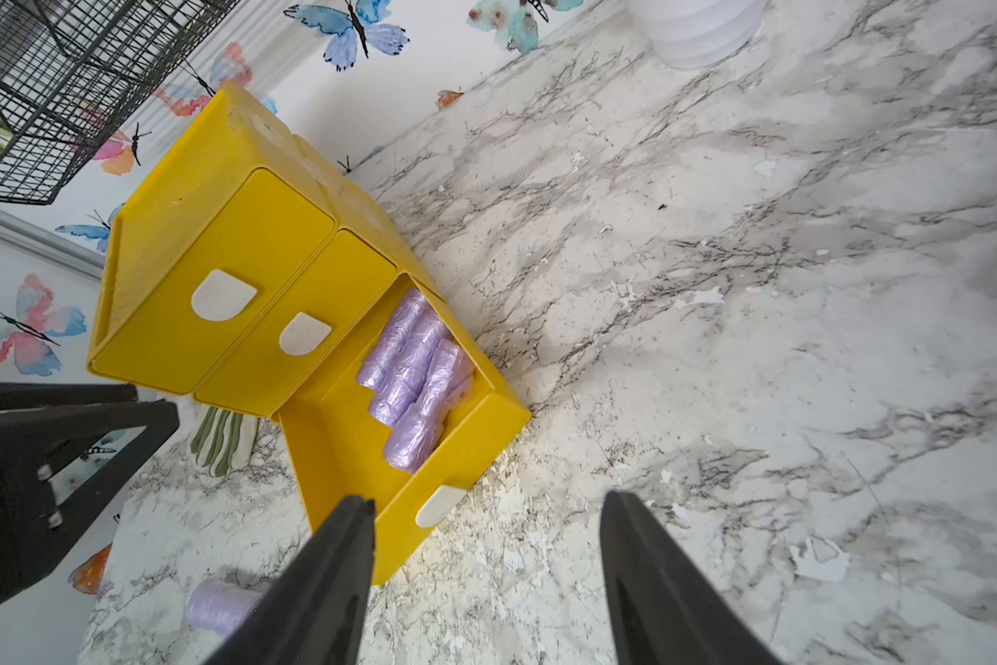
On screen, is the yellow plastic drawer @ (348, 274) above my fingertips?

Yes.

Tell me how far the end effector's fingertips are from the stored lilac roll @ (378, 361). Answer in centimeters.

Something like 33.5 cm.

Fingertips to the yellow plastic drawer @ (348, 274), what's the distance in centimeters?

It's 29.8 cm.

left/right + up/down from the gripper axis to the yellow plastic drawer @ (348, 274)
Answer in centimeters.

Move the gripper 10.9 cm left and 7.8 cm down.

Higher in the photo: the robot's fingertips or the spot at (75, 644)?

In the photo, the robot's fingertips appear higher than the spot at (75, 644).

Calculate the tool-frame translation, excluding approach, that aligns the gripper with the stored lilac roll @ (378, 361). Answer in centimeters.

Aligning the claw with the stored lilac roll @ (378, 361) in the gripper's own frame takes 9.4 cm left and 16.8 cm down.

